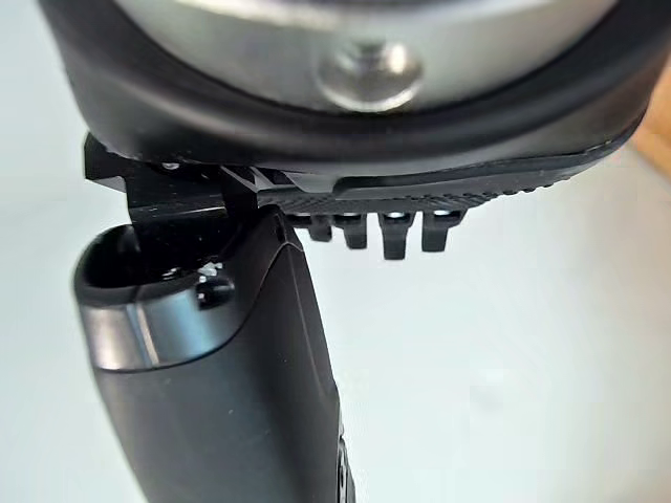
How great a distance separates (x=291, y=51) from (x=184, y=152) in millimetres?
24

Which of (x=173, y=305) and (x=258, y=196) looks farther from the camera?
(x=258, y=196)

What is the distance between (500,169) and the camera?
63 millimetres

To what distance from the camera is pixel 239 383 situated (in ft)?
0.177

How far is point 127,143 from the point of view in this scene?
0.052 m

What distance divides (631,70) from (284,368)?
0.075 metres

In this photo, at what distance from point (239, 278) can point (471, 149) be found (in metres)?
0.043

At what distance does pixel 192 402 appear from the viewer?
5.2 centimetres

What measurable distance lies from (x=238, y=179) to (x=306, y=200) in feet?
0.060

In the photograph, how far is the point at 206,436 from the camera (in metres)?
0.054

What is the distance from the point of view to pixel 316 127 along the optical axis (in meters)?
0.047

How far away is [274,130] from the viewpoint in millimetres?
47

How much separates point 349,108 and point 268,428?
0.057m

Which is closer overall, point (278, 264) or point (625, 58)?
point (625, 58)

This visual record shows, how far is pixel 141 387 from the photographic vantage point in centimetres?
4.9

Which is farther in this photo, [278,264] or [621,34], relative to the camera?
[278,264]

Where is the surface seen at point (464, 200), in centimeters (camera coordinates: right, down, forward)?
(3.1, -1.4, 8.0)

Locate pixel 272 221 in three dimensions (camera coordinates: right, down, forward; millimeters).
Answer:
(-15, -7, 67)

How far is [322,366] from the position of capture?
8.4 cm

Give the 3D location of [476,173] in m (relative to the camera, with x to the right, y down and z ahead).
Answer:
(0.028, -0.017, 0.065)

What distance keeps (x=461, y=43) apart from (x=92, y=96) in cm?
5.4
